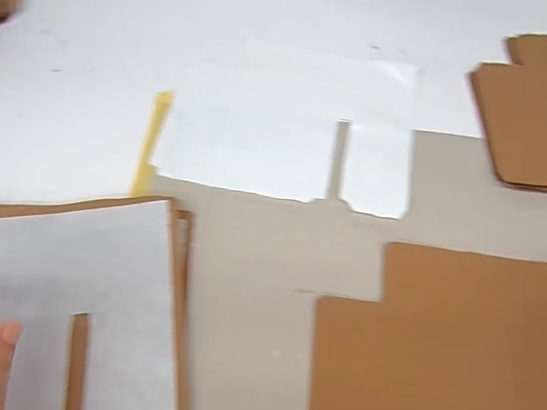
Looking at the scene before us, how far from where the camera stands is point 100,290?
32.0 centimetres

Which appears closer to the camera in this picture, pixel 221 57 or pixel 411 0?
pixel 221 57

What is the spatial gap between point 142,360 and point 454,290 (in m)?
0.252

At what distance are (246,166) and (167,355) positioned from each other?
174 mm

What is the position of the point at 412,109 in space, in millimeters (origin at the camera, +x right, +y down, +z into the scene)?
(138, -95, 414)

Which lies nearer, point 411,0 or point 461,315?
point 461,315

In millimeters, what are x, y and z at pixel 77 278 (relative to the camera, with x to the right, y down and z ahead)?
(-151, 57, 322)

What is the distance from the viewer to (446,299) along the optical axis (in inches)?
13.49

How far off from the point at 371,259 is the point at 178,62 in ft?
0.907

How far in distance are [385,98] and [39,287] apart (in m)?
0.351

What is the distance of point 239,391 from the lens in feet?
0.974

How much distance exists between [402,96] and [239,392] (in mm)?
313

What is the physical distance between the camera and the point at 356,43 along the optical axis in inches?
18.43

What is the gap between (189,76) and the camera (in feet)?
1.387

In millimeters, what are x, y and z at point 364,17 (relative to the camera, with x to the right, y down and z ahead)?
(106, -219, 486)

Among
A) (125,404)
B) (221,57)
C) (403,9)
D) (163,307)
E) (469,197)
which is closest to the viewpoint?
(125,404)

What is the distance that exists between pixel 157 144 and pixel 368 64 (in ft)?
0.777

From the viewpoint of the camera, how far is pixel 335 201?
1.207ft

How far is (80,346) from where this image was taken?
11.80 inches

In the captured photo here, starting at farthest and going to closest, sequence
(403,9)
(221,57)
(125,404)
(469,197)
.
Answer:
(403,9)
(221,57)
(469,197)
(125,404)

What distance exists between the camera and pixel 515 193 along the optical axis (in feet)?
1.266

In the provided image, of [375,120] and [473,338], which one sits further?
[375,120]

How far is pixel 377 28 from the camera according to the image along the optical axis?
0.481 meters
